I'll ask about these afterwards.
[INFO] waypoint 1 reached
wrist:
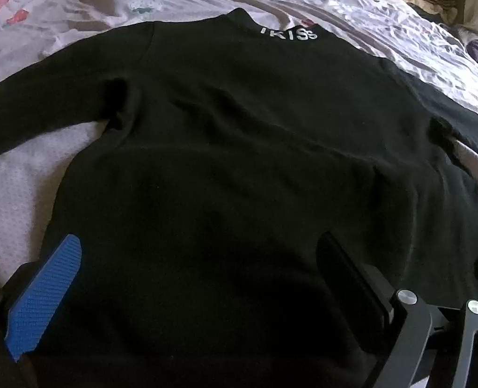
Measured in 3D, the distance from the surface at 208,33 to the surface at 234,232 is 270 millimeters.
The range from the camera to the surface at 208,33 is 327 millimeters.
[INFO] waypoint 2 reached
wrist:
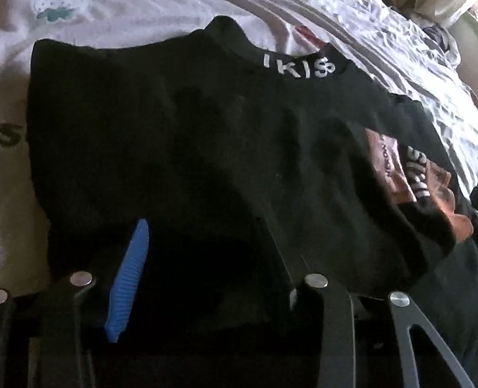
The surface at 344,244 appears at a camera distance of 160 millimeters.
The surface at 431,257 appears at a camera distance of 179 millimeters.
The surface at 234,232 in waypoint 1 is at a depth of 189 millimeters.
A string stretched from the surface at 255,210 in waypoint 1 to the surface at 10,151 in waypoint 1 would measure 217 millimeters.
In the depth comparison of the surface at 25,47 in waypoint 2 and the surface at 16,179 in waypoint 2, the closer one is the surface at 16,179 in waypoint 2.
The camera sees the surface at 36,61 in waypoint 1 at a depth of 273 millimeters.
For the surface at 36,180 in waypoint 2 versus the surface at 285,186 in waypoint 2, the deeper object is the surface at 285,186 in waypoint 2.
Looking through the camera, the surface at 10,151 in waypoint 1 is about 196 millimeters away.
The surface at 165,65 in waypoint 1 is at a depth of 281 millimeters.
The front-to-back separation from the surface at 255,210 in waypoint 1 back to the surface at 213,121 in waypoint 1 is 49 millimeters.
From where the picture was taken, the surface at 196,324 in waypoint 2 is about 115 millimeters away.
